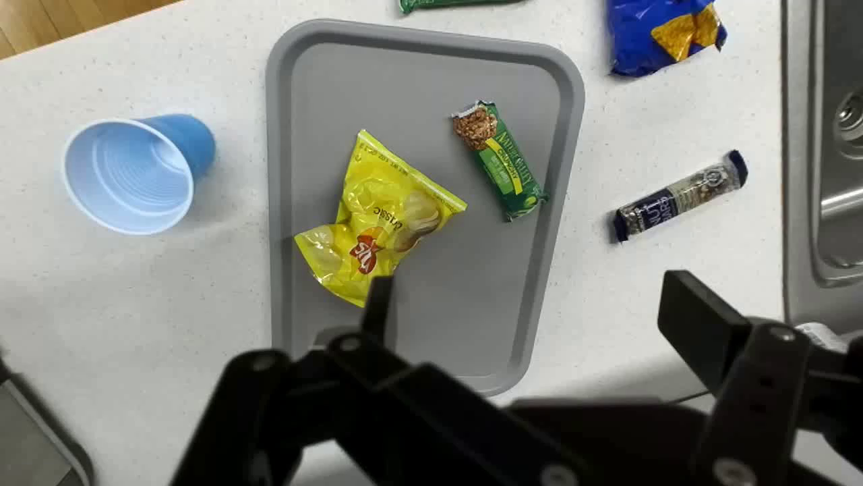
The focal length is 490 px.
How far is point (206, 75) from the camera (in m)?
0.458
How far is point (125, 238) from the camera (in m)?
0.509
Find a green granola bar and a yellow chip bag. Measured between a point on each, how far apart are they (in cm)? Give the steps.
Green granola bar: at (477, 123), depth ≈ 47.7 cm
Yellow chip bag: at (396, 206), depth ≈ 47.0 cm
Difference across the image ≈ 11.2 cm
Depth difference = 47.7 - 47.0 = 0.7 cm
Straight-line distance = sqrt(difference across the image^2 + depth difference^2) = sqrt(11.2^2 + 0.7^2) = 11.2 cm
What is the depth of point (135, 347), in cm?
55.8
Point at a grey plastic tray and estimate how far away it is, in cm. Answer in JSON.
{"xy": [375, 78], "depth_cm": 47.3}
